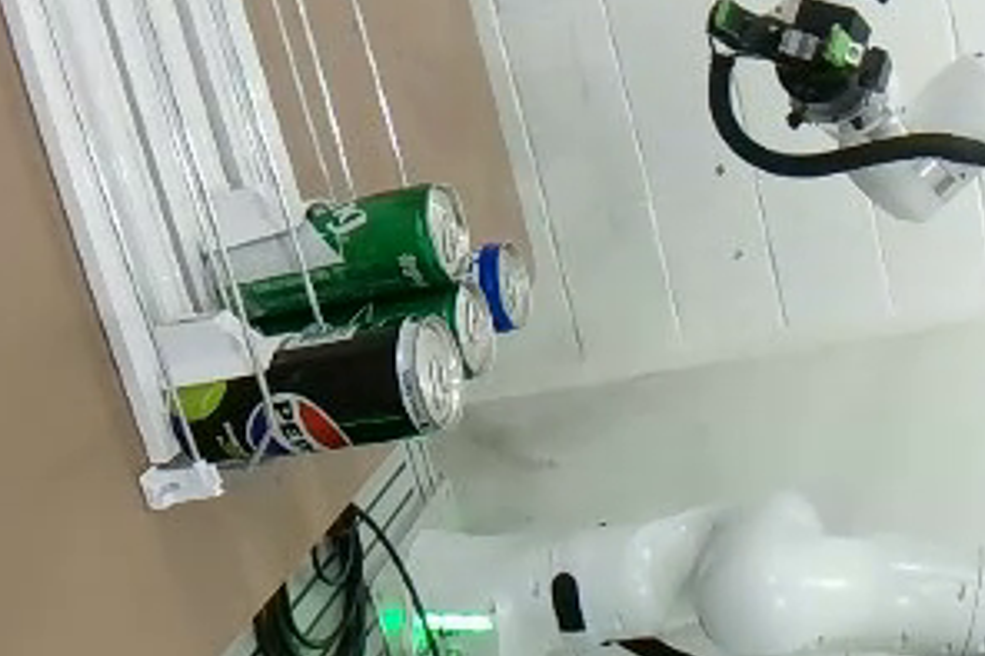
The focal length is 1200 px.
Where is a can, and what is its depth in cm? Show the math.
Pixel: (354, 387)
Edge pixels: (180, 418), (462, 368)
Size in the image = √((462 - 180)² + (418 - 368)²) = 286 px
True size ≈ 13.7 cm
Depth = focal length × true size / size in the image = 1200 × 13.7 / 286 = 57.5 cm
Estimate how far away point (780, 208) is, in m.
1.940
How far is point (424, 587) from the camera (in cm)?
112.3
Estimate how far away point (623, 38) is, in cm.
193.4
